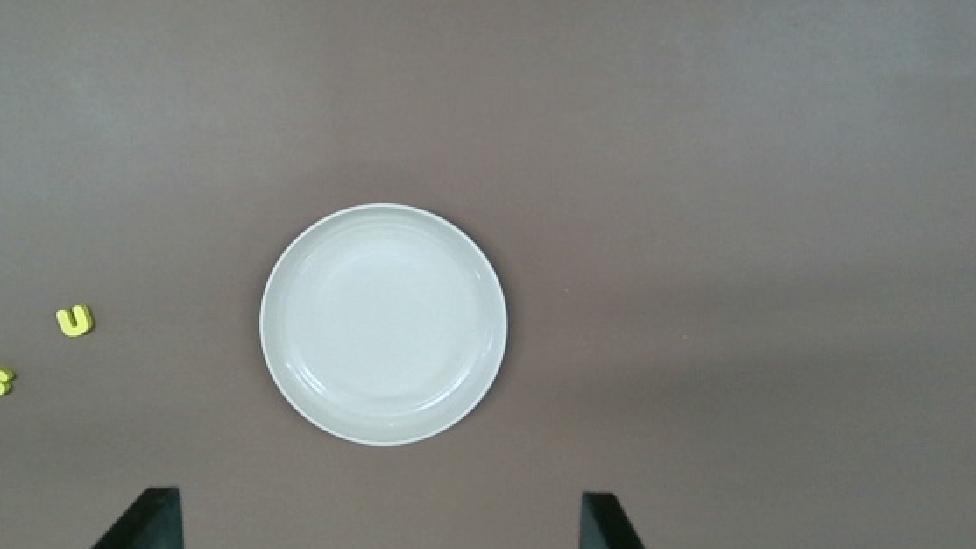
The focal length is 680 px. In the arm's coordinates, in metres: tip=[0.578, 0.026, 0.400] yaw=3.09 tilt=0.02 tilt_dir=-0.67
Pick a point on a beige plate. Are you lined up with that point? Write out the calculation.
Beige plate: pixel (384, 327)
Going straight down, the gripper lands at: (421, 282)
Offset right in the picture ≈ -0.031 m
Offset up in the picture ≈ -0.038 m
Picture right, in the arm's axes = (cos(yaw), sin(yaw)) = (cos(3.09), sin(3.09)) = (-0.999, 0.052)
Picture up, in the arm's axes = (-sin(yaw), cos(yaw)) = (-0.052, -0.999)
Move = offset right × picture right + offset up × picture up = -0.031 × (-0.999, 0.052) + (-0.038) × (-0.052, -0.999) = (0.033, 0.036) m
Target = tip + move = (0.578, 0.026) + (0.033, 0.036) = (0.611, 0.062) m
Distance to move = √(0.033² + 0.036²) = 0.049 m
Lined up (within 0.02 m)? 0.049 ≥ 0.02, so no
